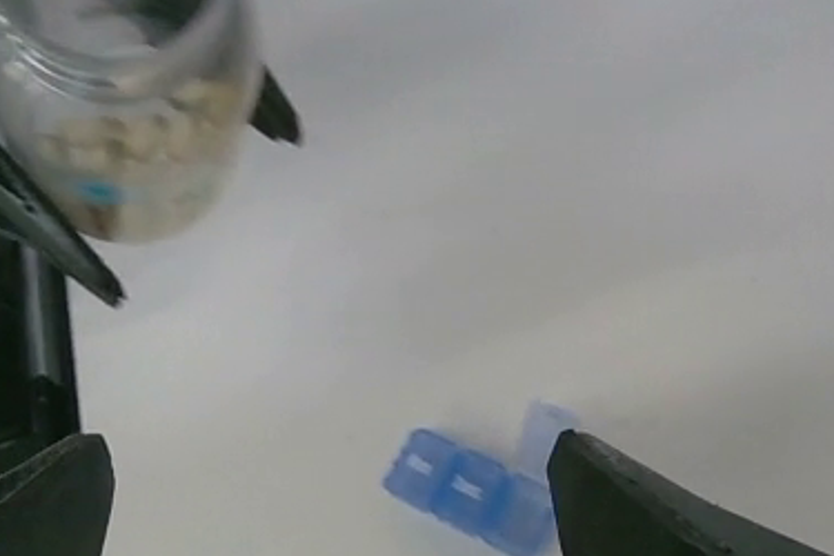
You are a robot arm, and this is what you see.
How big is the sideways gap from the hand to the bottle at 112,34, and which way? Round it. 3 cm to the left
Compute the distance along the gripper's forward axis from the finger tips to the bottle at 112,34. Round it. 4 cm
